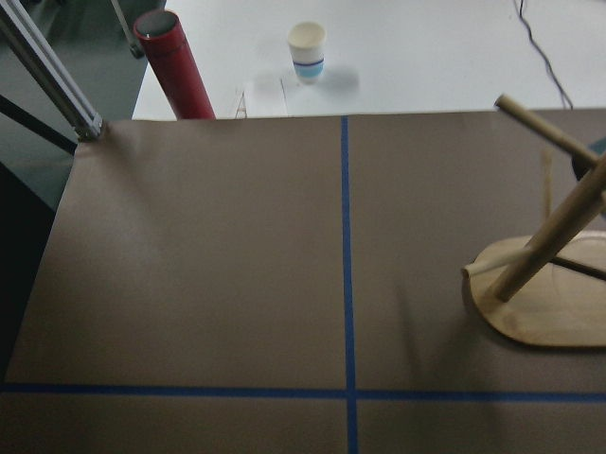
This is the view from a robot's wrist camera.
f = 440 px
1. need distance the surface at (x=457, y=106) to the surface at (x=338, y=68)
Answer in millimetres.
~236 millimeters
2. Is the surface at (x=506, y=41) in front of the surface at (x=549, y=279), as seen from the camera? (Y/N)
N
3. How far back from the lens is the surface at (x=178, y=357), in millimetres?
~490 millimeters
4. Depth-wise, how much farther is the surface at (x=457, y=106) than the surface at (x=505, y=421), in millimetres?
~338 millimeters
5. Estimate how far from the lens the surface at (x=458, y=439) is. Answer in millimetres.
~433 millimeters
